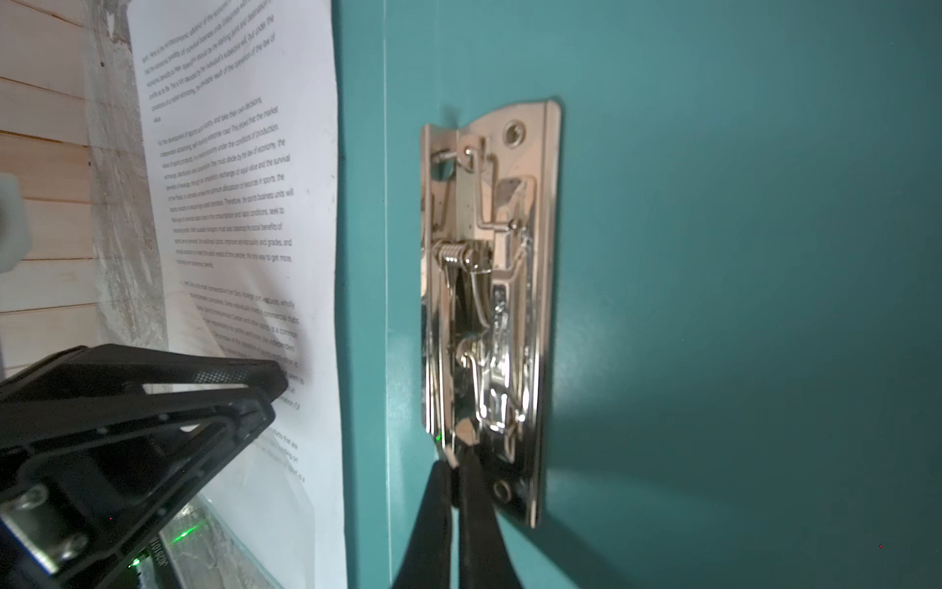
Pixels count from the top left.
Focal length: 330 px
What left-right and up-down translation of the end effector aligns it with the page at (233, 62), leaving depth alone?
10.0 cm left and 10.8 cm up.
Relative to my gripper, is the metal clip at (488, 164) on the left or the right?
Right.
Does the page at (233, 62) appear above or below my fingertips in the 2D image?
Above.
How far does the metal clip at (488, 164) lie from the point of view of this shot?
8.4 cm.
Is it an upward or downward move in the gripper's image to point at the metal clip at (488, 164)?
Up.
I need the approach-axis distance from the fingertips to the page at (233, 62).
12.5 cm.
